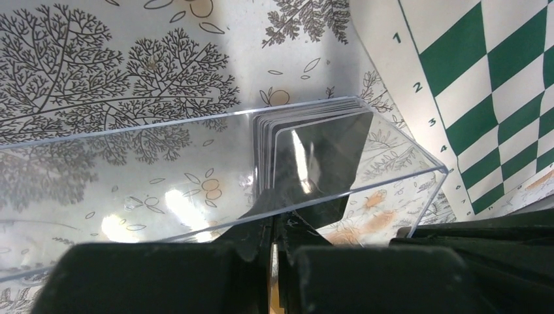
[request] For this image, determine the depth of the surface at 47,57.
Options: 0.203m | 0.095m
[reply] 0.095m
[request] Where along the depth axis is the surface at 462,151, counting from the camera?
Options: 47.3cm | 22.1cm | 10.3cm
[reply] 22.1cm
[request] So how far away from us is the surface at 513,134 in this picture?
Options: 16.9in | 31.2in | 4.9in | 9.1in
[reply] 9.1in
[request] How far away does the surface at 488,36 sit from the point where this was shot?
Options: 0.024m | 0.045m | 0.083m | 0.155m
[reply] 0.155m
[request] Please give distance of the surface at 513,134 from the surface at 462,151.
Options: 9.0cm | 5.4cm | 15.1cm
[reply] 5.4cm
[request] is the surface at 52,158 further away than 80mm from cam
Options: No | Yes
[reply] Yes
